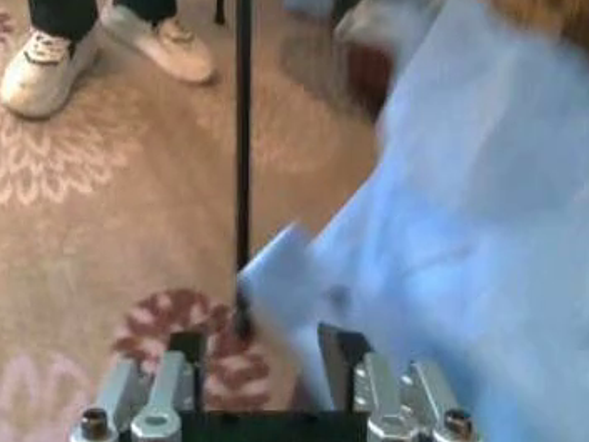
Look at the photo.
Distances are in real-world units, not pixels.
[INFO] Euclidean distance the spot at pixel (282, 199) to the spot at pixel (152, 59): 400 millimetres.
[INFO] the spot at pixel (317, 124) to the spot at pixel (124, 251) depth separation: 433 millimetres.
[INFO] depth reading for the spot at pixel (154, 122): 1028 millimetres.
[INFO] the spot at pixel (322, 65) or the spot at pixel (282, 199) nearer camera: The spot at pixel (282, 199).
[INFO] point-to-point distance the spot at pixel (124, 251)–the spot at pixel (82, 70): 413 millimetres.
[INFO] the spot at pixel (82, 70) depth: 1056 millimetres.
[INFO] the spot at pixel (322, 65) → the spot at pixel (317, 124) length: 245 millimetres.
